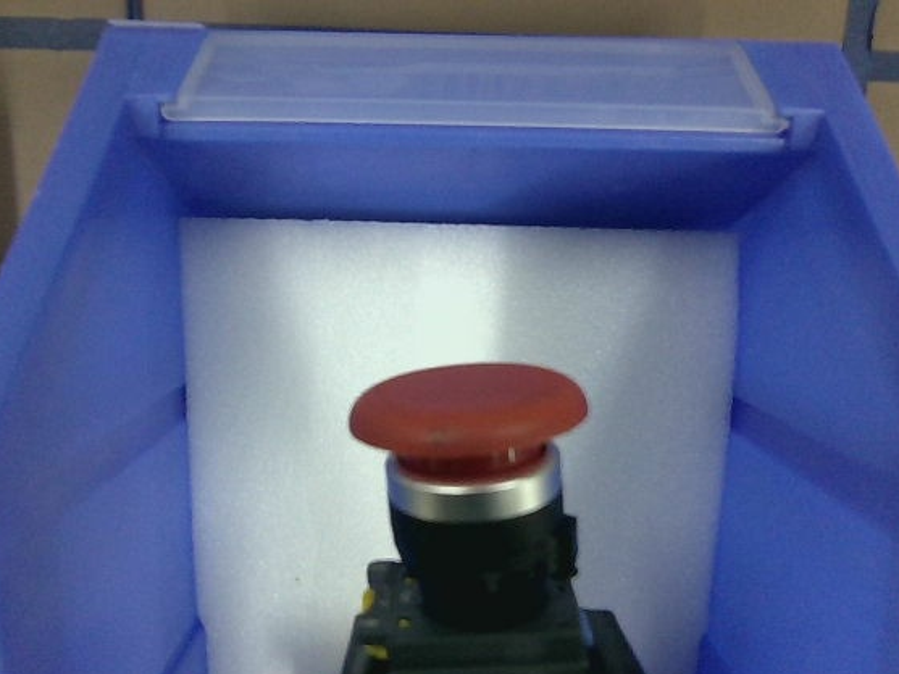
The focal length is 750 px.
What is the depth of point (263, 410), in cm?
24.1
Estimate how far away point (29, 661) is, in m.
0.148
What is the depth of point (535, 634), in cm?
12.9
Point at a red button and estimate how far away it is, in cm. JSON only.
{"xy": [473, 420], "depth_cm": 12.6}
